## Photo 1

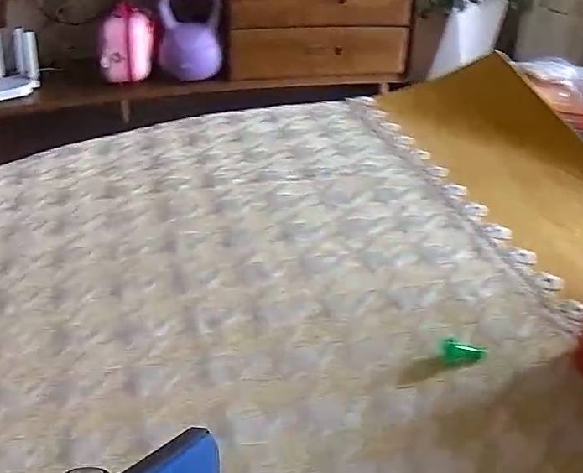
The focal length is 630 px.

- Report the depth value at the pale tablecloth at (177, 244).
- About 18.1 inches
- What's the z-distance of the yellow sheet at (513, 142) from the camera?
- About 24.0 inches
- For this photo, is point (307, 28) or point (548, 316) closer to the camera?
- Point (548, 316)
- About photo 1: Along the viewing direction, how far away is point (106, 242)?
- About 18.3 inches
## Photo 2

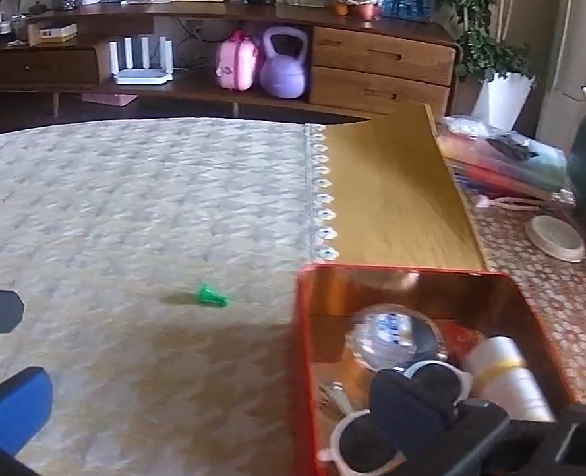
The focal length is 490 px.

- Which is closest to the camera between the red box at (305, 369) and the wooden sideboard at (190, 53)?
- The red box
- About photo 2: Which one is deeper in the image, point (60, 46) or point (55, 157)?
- Point (60, 46)
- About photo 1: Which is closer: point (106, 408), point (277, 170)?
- Point (106, 408)
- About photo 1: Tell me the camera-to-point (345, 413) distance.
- About 12.7 inches
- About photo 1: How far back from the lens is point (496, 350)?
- About 14.2 inches
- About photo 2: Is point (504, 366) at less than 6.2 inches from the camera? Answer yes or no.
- No
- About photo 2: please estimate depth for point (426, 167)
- About 24.3 inches
